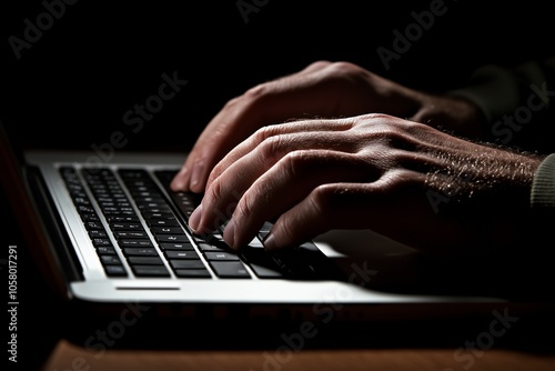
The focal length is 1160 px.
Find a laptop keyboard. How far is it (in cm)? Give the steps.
Location: (167, 236)
Edge pixels: (67, 187), (340, 278)
Span in pixels = √((340 - 67)² + (278 - 187)²) = 288 px
Physical span ≈ 17.0 cm
Depth = focal length × physical span / span in pixels = 1160 × 17.0 / 288 = 68.5 cm
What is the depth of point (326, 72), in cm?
88.3
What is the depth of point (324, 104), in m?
0.88
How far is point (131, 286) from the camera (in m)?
0.60
